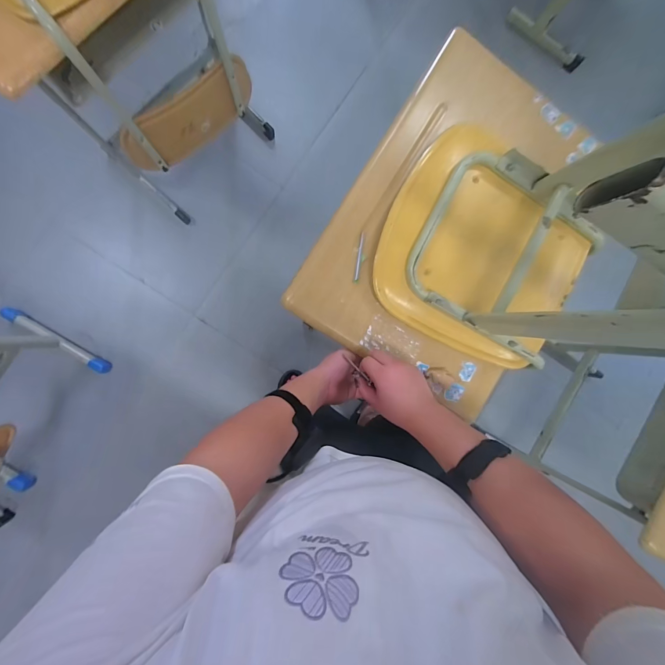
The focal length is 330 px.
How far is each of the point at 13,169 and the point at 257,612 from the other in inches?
71.26

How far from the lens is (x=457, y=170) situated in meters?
0.547

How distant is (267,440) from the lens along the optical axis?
38.8cm

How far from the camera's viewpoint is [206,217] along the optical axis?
4.148 ft

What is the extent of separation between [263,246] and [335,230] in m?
0.809

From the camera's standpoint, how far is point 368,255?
0.559 m

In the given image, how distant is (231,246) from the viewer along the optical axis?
1.278 meters

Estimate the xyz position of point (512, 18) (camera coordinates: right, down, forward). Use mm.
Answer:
(820, -1430, 1505)

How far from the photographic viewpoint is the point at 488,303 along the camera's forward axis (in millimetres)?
559

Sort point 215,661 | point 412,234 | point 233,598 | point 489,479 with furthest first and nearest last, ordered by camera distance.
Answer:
point 412,234 > point 489,479 > point 233,598 > point 215,661

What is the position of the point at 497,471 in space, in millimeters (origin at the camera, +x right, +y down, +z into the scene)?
(178, 150, 357)

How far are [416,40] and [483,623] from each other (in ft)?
6.088

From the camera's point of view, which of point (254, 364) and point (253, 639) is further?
point (254, 364)

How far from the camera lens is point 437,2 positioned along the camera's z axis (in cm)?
141.8

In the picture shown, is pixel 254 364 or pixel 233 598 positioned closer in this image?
pixel 233 598

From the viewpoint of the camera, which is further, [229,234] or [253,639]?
[229,234]

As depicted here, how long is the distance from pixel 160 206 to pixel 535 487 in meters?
1.397

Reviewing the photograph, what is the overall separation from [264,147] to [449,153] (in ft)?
3.367

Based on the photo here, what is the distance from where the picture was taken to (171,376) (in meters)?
1.310

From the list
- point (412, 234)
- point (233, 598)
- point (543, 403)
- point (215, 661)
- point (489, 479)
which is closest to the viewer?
point (215, 661)

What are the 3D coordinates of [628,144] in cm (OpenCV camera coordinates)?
(36.6, -23.3, 40.8)

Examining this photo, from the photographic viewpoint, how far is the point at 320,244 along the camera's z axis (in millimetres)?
549

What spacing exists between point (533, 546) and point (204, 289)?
125.2 centimetres
